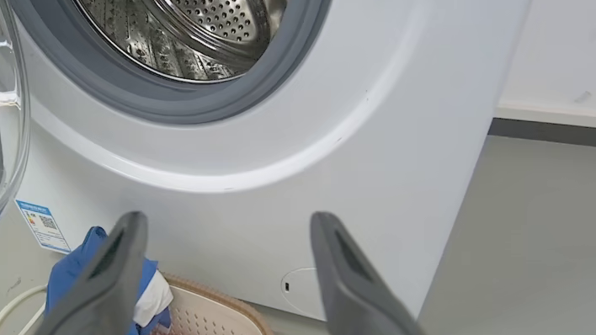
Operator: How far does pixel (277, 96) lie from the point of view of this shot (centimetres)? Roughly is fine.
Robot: 41cm
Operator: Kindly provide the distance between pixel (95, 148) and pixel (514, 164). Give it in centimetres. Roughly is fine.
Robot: 82cm
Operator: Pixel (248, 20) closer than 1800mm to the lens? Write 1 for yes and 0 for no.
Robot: 1
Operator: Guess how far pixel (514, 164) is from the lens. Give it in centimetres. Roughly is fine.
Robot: 94cm
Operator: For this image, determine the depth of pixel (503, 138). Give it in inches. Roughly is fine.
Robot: 40in
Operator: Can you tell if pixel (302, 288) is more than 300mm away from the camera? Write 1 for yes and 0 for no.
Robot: 1
